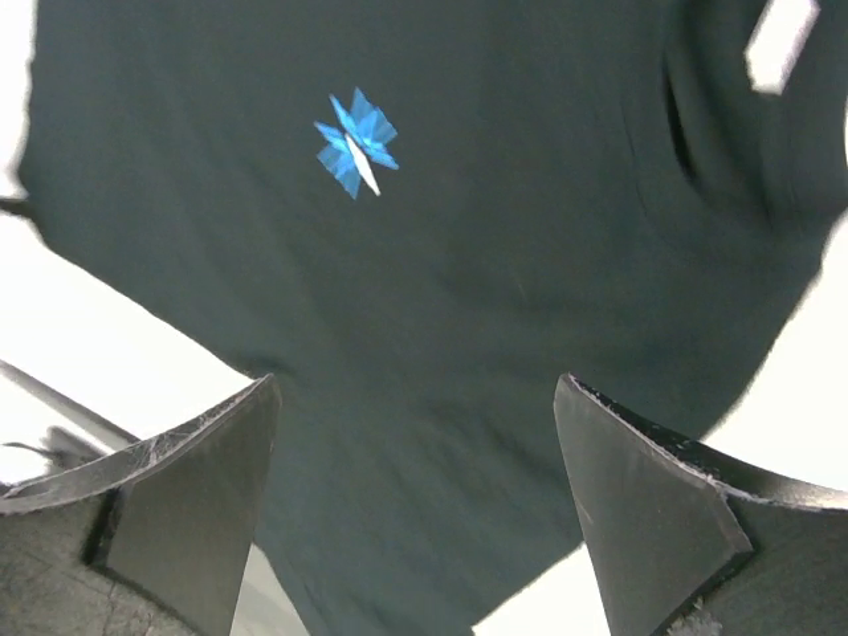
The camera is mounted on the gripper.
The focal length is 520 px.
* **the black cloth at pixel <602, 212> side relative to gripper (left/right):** Right
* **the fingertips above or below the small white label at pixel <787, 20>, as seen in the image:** Below
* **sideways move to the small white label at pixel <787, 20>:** Right: 14.8 centimeters
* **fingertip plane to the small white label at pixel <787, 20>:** 14.0 centimeters
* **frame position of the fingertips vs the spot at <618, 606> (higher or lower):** Higher
